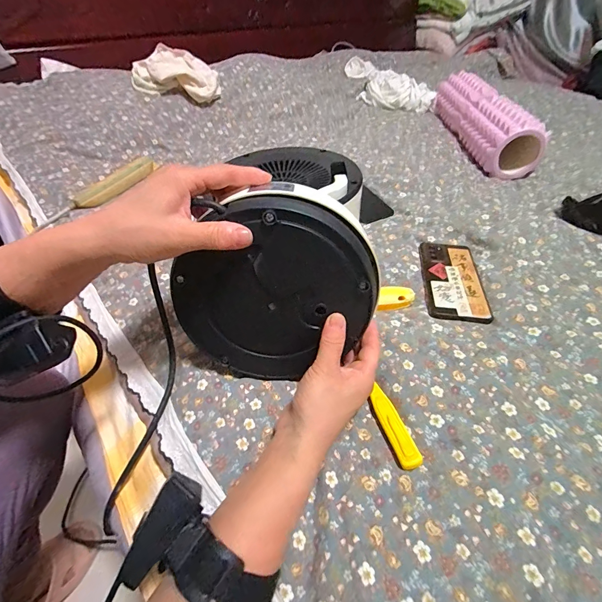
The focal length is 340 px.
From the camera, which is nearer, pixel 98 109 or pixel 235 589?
pixel 235 589

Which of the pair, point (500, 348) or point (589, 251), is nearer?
point (500, 348)

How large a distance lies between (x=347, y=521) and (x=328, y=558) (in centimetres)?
2.9

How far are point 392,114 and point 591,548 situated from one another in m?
1.07

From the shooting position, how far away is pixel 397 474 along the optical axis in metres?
0.29

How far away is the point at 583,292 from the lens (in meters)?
0.43

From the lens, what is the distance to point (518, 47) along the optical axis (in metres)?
2.07

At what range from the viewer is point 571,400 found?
13.08 inches

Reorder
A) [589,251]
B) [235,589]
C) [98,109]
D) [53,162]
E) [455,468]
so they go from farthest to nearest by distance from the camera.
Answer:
[98,109] > [53,162] > [589,251] > [455,468] > [235,589]

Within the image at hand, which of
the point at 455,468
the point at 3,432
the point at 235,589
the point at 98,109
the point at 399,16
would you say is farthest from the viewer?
the point at 399,16

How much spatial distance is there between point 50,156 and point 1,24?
51.3 centimetres

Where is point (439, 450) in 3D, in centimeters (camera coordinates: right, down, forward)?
(12.4, 13.3, 30.1)

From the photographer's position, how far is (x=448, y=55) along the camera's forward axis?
69.17 inches

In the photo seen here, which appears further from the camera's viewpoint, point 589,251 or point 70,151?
point 70,151

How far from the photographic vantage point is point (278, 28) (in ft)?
4.43

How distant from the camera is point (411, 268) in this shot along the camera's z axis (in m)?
0.51

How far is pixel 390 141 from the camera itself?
85.4 centimetres

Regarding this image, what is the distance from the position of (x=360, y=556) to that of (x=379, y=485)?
5.3 cm

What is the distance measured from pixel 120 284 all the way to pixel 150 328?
0.10 metres

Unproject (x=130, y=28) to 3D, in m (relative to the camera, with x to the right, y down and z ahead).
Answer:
(-0.520, -0.830, 1.029)

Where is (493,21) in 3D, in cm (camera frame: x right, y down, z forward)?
(97.8, -142.0, 171.1)

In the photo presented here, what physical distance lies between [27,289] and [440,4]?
7.271ft

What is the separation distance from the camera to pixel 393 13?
1.68 metres
